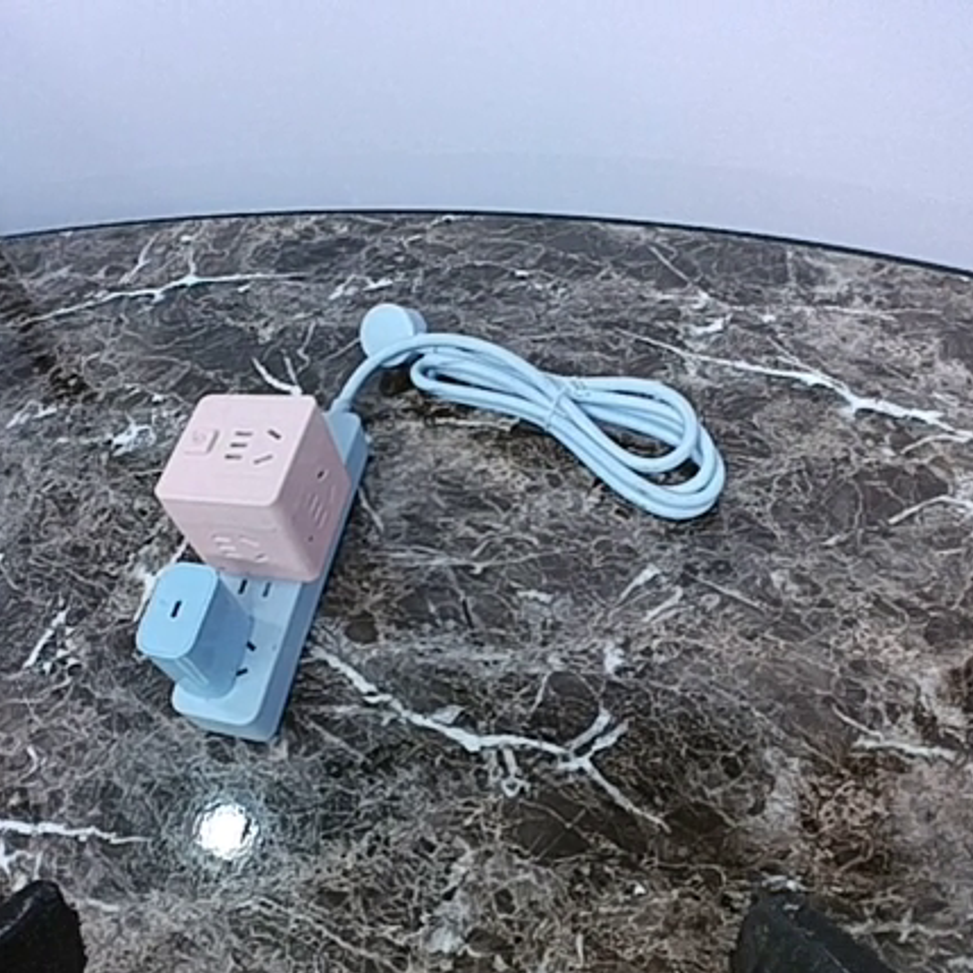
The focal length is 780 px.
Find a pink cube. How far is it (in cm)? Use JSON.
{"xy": [255, 488], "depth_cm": 30.5}
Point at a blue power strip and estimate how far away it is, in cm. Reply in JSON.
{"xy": [225, 633], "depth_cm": 31.4}
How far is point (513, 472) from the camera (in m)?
0.393
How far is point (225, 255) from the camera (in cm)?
56.9
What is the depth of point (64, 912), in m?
0.092
